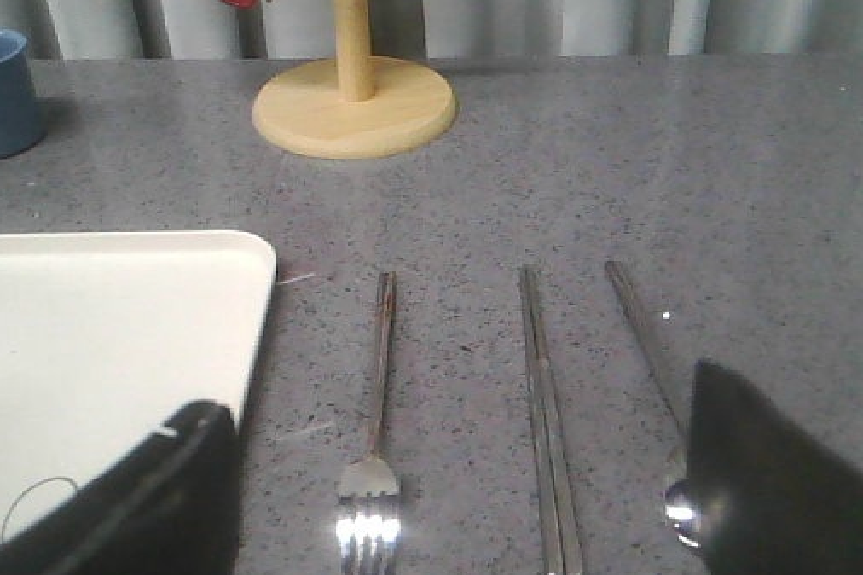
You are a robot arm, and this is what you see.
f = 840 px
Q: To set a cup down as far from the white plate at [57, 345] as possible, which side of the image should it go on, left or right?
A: right
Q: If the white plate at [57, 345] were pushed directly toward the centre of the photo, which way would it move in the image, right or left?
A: right
